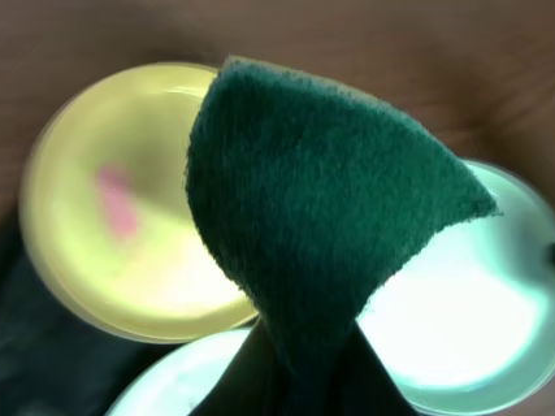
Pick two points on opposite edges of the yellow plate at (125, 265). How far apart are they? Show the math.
Actual size ≈ 16.7 cm
Edge pixels: (107, 78), (150, 341)
Size in pixels = √((150 - 107)² + (341 - 78)²) = 266 px
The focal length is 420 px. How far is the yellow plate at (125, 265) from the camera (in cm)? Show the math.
Distance from the camera = focal length × actual size / size in pixels = 420 × 16.7 / 266 = 26.4 cm
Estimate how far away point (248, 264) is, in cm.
7.2
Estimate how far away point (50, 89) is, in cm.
30.4
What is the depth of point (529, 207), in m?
0.345
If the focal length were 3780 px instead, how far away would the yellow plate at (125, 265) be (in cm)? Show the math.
Distance from the camera = focal length × actual size / size in pixels = 3780 × 16.7 / 266 = 237.3 cm
